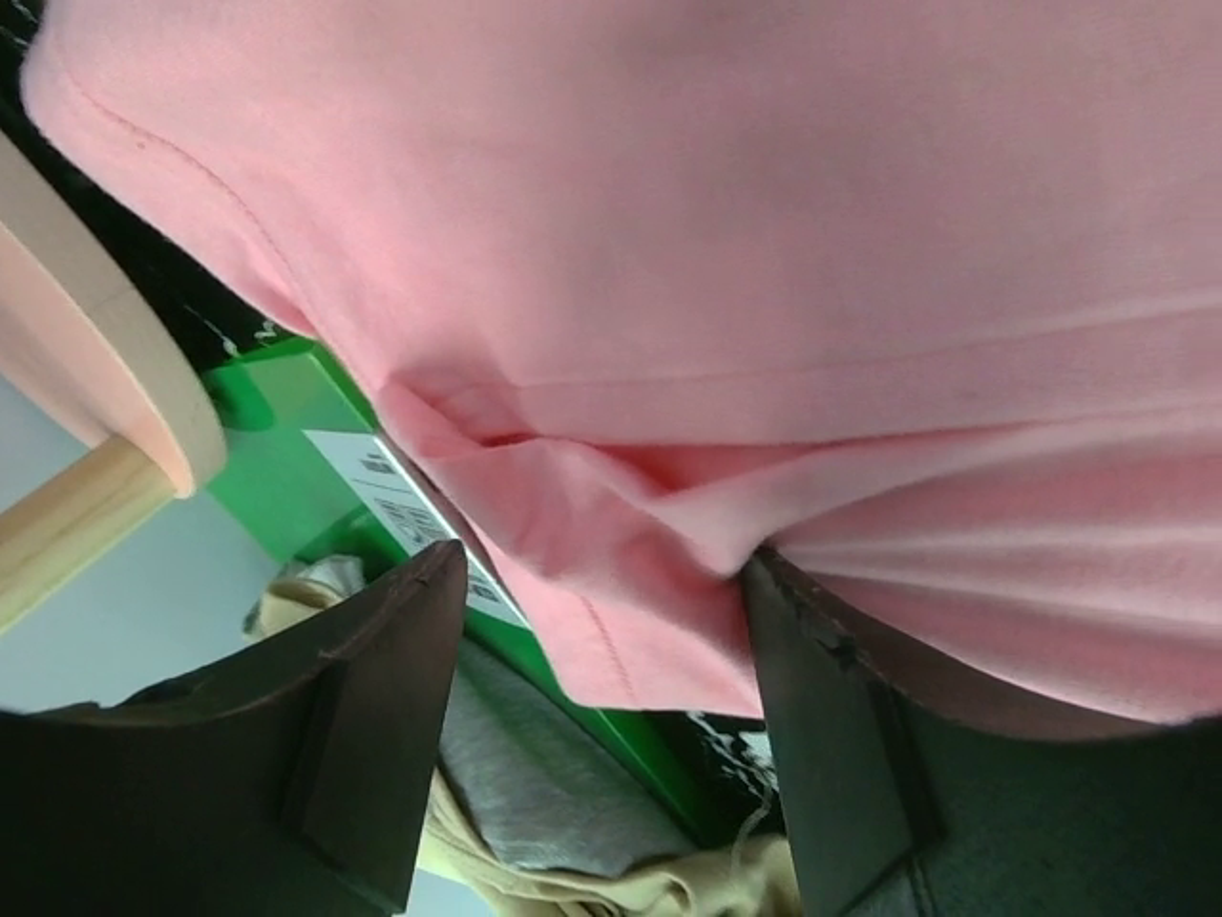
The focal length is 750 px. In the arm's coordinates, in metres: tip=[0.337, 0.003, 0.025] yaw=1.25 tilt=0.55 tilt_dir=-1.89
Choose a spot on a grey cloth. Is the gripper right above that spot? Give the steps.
Grey cloth: pixel (548, 801)
Spot straight below the gripper: (604, 562)
Error right in the image ≈ -0.007 m
Error up in the image ≈ -0.110 m
Image right, in the arm's axes = (cos(yaw), sin(yaw)) = (cos(1.25), sin(1.25)) = (0.315, 0.949)
Image up, in the arm's axes = (-sin(yaw), cos(yaw)) = (-0.949, 0.315)
Move = error right × image right + error up × image up = -0.007 × (0.315, 0.949) + (-0.110) × (-0.949, 0.315) = (0.102, -0.041) m
Goal = tip + move = (0.337, 0.003) + (0.102, -0.041) = (0.439, -0.038) m
Distance to move = √(0.102² + (-0.041)²) = 0.110 m
Lined up (within 0.02 m)? 0.110 ≥ 0.02, so no
